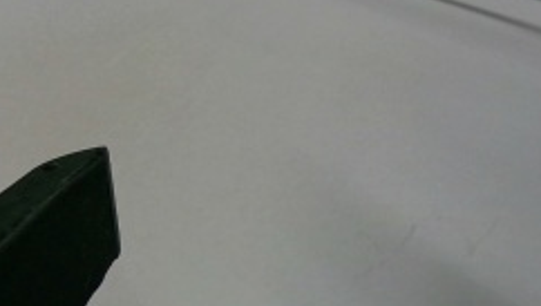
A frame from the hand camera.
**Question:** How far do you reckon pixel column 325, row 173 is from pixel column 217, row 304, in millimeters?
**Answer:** 58

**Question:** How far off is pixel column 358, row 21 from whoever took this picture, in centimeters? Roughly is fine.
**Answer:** 22

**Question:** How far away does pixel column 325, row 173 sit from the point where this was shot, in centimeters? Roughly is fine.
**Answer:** 18

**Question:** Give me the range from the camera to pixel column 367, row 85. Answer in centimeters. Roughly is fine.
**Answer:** 20

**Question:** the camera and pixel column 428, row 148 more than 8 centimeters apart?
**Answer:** yes

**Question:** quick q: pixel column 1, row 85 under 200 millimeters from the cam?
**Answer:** no

